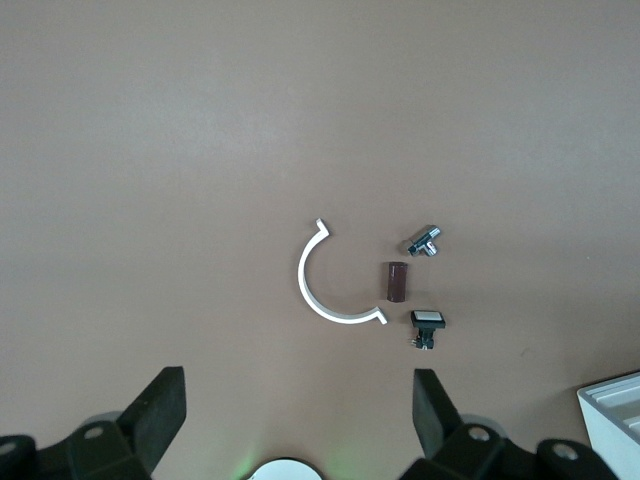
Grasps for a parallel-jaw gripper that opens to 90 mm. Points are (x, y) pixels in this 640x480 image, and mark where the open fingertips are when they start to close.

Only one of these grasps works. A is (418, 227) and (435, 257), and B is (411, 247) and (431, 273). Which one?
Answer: A

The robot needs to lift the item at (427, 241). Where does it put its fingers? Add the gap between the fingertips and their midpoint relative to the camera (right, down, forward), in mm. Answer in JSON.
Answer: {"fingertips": [[414, 230], [435, 257]], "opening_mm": 57, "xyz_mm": [164, 0, 621]}

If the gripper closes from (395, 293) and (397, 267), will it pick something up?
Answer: No

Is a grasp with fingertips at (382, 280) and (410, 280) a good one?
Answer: Yes

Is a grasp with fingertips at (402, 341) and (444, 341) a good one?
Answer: Yes

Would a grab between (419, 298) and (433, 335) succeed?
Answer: No

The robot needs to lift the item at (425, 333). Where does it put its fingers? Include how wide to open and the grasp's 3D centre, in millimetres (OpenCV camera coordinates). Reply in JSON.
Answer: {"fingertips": [[401, 318], [450, 325]], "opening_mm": 81, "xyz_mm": [170, 129, 640]}

